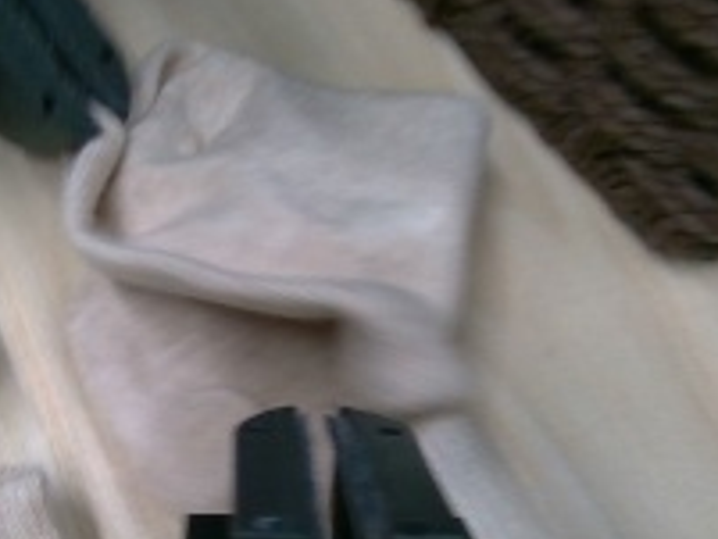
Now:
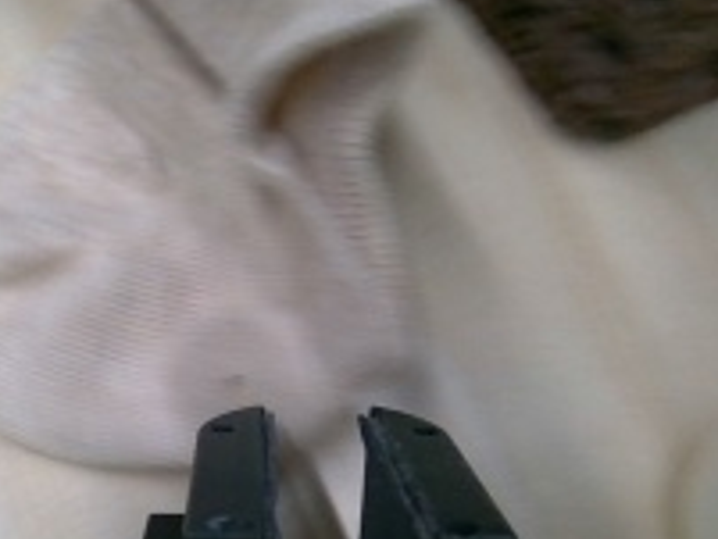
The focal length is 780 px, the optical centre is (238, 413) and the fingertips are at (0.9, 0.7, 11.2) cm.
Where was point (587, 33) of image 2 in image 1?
[677, 171]
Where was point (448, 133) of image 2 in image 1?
[550, 261]
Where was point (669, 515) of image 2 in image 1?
out of view
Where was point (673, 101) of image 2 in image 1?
out of view
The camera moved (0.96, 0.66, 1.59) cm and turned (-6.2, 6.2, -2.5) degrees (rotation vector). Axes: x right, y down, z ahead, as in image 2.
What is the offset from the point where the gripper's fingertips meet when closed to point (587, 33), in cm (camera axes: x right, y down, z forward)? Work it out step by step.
Match in image 1: (677, 171)
Lens distortion: small
With the camera's turn undone = (677, 171) rotated by (6.2, -6.2, 2.5) degrees = (597, 109)
Shift in y = 109 - 33 = 76 px
Pixels from centre = 109 - 413 = -304 px
Depth = (focal length × move down - pixels from centre × move ahead) / shift = (780 × 0.66 - (-304) × 1.59) / 76 = (514.8 - (-483.36)) / 76 = 998.16 / 76 = 13.1 cm
Right of the camera = (x - centre x) × depth / focal length = (587 - 238) × 13.1 / 780 = 5.9 cm
Down from the camera = (y - centre y) × depth / focal length = (33 - 413) × 13.1 / 780 = -6.4 cm
From the fingertips = (right, down, depth) - fingertips = (5.9, -6.4, 13.1) - (0.9, 0.7, 11.2) = (5.0, -7.1, 1.9) cm
Between the fingers? no
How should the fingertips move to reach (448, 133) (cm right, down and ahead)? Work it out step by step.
Match in image 1: (550, 261)
Lens distortion: small
With the camera's turn undone = (550, 261) rotated by (6.2, -6.2, 2.5) degrees = (470, 191)
Shift in y = 191 - 133 = 58 px
Pixels from centre = 191 - 413 = -222 px
Depth = (focal length × move down - pixels from centre × move ahead) / shift = (780 × 0.66 - (-222) × 1.59) / 58 = (514.8 - (-352.98)) / 58 = 867.78 / 58 = 15.0 cm
Right of the camera = (x - centre x) × depth / focal length = (448 - 238) × 15.0 / 780 = 4.0 cm
Down from the camera = (y - centre y) × depth / focal length = (133 - 413) × 15.0 / 780 = -5.4 cm
From the fingertips = (right, down, depth) - fingertips = (4.0, -5.4, 15.0) - (0.9, 0.7, 11.2) = (3.1, -6.1, 3.8) cm
Between the fingers? no
